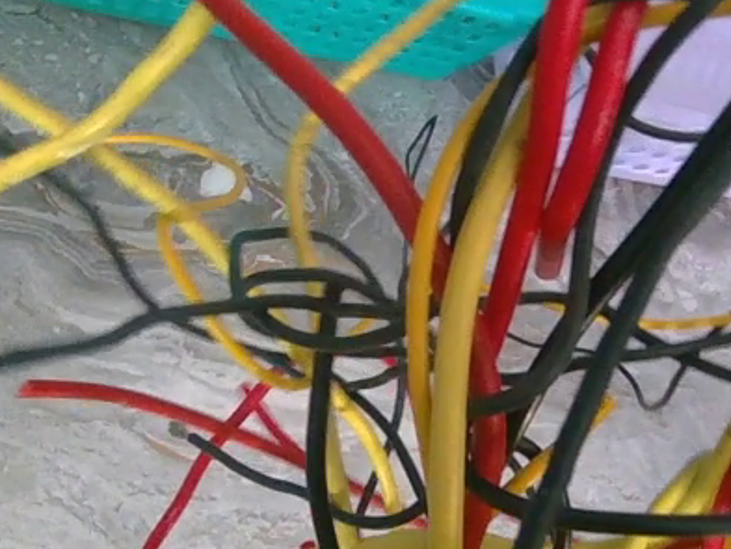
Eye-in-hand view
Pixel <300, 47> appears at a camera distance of 13.3in.
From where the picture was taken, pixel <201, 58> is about 13.0in away.
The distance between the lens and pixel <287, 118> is 13.3in.
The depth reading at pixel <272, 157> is 12.9in.
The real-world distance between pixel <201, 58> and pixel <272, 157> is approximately 2.1in.
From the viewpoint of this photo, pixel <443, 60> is 13.4in away.
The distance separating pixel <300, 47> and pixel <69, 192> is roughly 4.7in.
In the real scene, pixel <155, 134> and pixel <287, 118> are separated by 2.3in, point to point.
